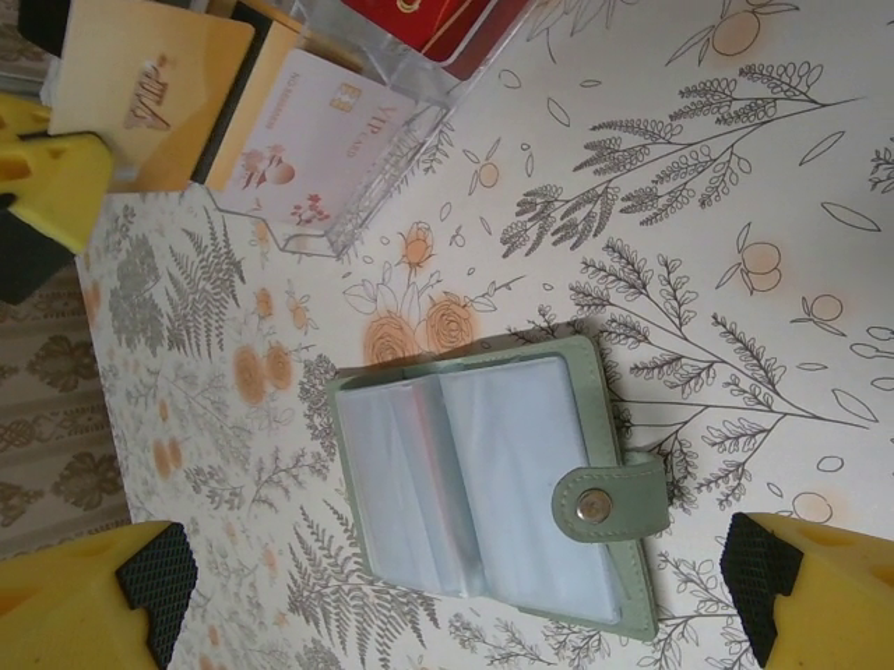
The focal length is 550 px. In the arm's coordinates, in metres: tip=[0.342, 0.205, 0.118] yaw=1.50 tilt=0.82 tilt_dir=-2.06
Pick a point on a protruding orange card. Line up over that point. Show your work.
Protruding orange card: pixel (147, 73)
Where the gripper would land: (691, 415)
Error right in the picture ≈ -0.145 m
Error up in the picture ≈ 0.112 m
Picture right, in the arm's axes = (cos(yaw), sin(yaw)) = (cos(1.50), sin(1.50)) = (0.071, 0.997)
Picture up, in the arm's axes = (-sin(yaw), cos(yaw)) = (-0.997, 0.071)
Move = error right × picture right + error up × picture up = -0.145 × (0.071, 0.997) + 0.112 × (-0.997, 0.071) = (-0.122, -0.137) m
New position = tip + move = (0.342, 0.205) + (-0.122, -0.137) = (0.220, 0.068) m
Length of the move = √((-0.122)² + (-0.137)²) = 0.183 m
Lined up already (within 0.02 m)? 0.183 ≥ 0.02, so no
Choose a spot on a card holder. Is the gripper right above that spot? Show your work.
Card holder: pixel (495, 489)
Where the gripper would land: (691, 415)
Error right in the picture ≈ -0.067 m
Error up in the picture ≈ -0.039 m
Picture right, in the arm's axes = (cos(yaw), sin(yaw)) = (cos(1.50), sin(1.50)) = (0.071, 0.997)
Picture up, in the arm's axes = (-sin(yaw), cos(yaw)) = (-0.997, 0.071)
Move = error right × picture right + error up × picture up = -0.067 × (0.071, 0.997) + (-0.039) × (-0.997, 0.071) = (0.034, -0.070) m
New position = tip + move = (0.342, 0.205) + (0.034, -0.070) = (0.376, 0.135) m
Length of the move = √(0.034² + (-0.070)²) = 0.078 m
Lined up (within 0.02 m)? 0.078 ≥ 0.02, so no
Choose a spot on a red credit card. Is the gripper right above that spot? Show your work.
Red credit card: pixel (416, 21)
Where the gripper would land: (691, 415)
Error right in the picture ≈ -0.083 m
Error up in the picture ≈ 0.129 m
Picture right, in the arm's axes = (cos(yaw), sin(yaw)) = (cos(1.50), sin(1.50)) = (0.071, 0.997)
Picture up, in the arm's axes = (-sin(yaw), cos(yaw)) = (-0.997, 0.071)
Move = error right × picture right + error up × picture up = -0.083 × (0.071, 0.997) + 0.129 × (-0.997, 0.071) = (-0.135, -0.074) m
New position = tip + move = (0.342, 0.205) + (-0.135, -0.074) = (0.207, 0.131) m
Length of the move = √((-0.135)² + (-0.074)²) = 0.154 m
Lined up (within 0.02 m)? 0.154 ≥ 0.02, so no
